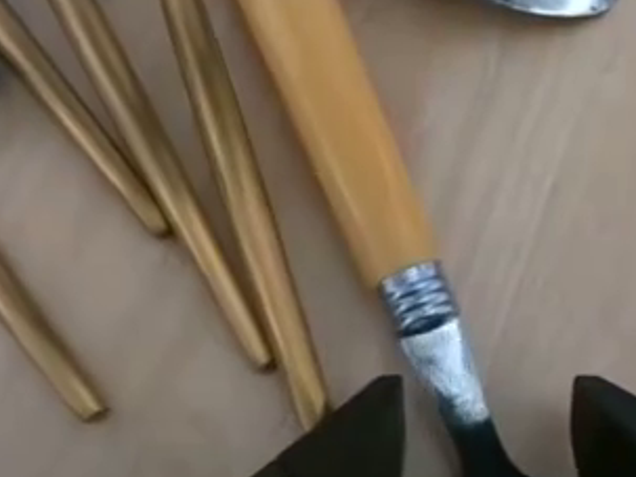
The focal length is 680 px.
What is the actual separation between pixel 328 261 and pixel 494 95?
45 mm

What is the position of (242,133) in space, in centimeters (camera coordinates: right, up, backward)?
(-1.2, 1.7, -11.7)

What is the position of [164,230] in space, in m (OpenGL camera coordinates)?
(-0.024, 0.001, -0.114)

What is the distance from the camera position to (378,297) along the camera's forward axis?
0.11 metres

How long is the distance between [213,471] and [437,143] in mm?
66

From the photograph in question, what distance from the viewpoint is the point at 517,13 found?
133mm

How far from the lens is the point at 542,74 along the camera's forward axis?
0.418 ft

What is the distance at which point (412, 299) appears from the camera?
0.10 metres

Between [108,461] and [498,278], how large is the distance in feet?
0.22

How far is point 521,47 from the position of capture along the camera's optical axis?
0.426 ft

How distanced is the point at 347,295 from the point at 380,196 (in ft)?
0.06

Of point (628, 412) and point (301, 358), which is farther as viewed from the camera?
point (301, 358)

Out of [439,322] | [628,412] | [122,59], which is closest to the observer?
[628,412]

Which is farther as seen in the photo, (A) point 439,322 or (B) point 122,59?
(B) point 122,59

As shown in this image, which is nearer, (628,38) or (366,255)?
(366,255)

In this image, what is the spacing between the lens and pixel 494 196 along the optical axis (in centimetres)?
11.7

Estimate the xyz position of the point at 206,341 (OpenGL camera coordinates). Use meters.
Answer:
(-0.017, -0.016, -0.108)

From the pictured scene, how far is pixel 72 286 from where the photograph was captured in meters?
0.11

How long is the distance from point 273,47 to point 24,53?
4.3 cm

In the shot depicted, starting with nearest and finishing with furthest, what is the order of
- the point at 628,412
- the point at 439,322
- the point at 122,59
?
the point at 628,412 < the point at 439,322 < the point at 122,59

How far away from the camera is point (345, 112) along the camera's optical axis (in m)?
0.11

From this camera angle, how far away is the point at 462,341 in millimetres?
104

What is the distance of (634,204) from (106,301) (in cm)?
9.1
